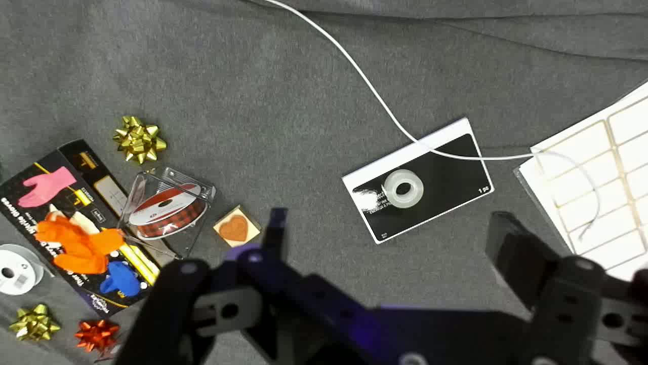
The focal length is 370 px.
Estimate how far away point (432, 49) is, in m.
0.498
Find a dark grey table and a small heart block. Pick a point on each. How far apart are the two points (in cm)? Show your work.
Dark grey table: at (284, 117), depth ~ 52.6 cm
Small heart block: at (237, 226), depth ~ 55.5 cm
Offset in the image plane ~ 17.3 cm
Depth offset = 55.5 - 52.6 = 2.9 cm
Distance = sqrt(offset in the image plane**2 + depth offset**2) = sqrt(17.3**2 + 2.9**2) = 17.5 cm
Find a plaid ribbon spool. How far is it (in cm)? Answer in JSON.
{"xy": [169, 215], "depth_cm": 46.8}
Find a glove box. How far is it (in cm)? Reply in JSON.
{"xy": [85, 202], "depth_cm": 49.9}
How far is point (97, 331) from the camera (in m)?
0.609
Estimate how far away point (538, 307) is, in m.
0.090
